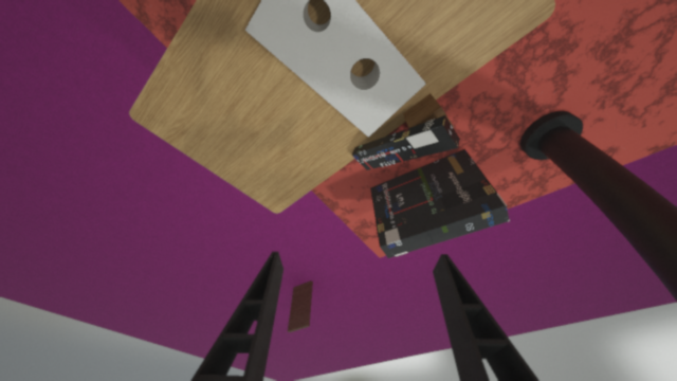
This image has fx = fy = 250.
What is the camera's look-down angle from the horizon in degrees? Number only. 49
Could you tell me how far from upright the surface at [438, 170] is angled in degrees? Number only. 0
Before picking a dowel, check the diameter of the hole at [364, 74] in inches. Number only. 1.6
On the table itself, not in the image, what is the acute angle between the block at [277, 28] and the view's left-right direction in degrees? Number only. 42
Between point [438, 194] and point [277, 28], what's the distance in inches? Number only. 13.6
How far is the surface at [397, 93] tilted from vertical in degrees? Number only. 90
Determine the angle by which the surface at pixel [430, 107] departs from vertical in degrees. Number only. 1
